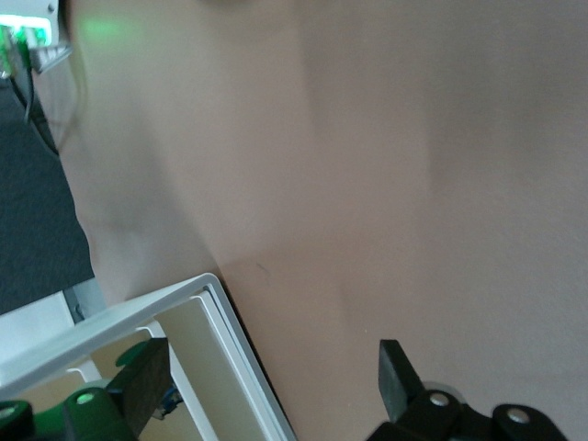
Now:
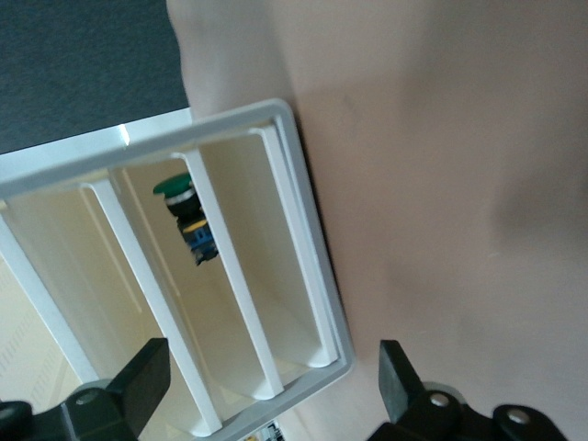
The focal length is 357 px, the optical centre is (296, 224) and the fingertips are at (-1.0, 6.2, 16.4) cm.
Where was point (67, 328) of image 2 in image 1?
out of view
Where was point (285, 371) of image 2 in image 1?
out of view
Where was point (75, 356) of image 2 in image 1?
out of view
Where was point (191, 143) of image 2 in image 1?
[151, 316]
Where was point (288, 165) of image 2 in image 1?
[222, 316]
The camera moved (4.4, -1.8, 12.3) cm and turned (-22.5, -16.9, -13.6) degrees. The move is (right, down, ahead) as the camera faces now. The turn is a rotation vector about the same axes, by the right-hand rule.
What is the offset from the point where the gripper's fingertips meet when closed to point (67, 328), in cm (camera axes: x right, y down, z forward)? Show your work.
Match in image 1: out of view, so can't triangulate
Estimated depth: about 25.4 cm
Right of the camera: about -16.5 cm
Down from the camera: about 7.5 cm
Offset = (right, down, depth) - fingertips = (-16.5, 7.5, 25.4) - (-1.0, 6.2, 16.4) = (-15.5, 1.3, 9.0) cm
Would the fingertips close on that exact spot? no
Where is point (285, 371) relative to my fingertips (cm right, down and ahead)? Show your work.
Match in image 1: out of view, so can't triangulate
Estimated depth: about 36.9 cm
Right of the camera = (x - centre x) * depth / focal length = (285 - 296) * 36.9 / 357 = -1.1 cm
Down from the camera = (y - centre y) * depth / focal length = (371 - 224) * 36.9 / 357 = 15.2 cm
Offset = (right, down, depth) - fingertips = (-1.1, 15.2, 36.9) - (-1.0, 6.2, 16.4) = (-0.1, 9.0, 20.5) cm
Would the fingertips close on that exact spot? no
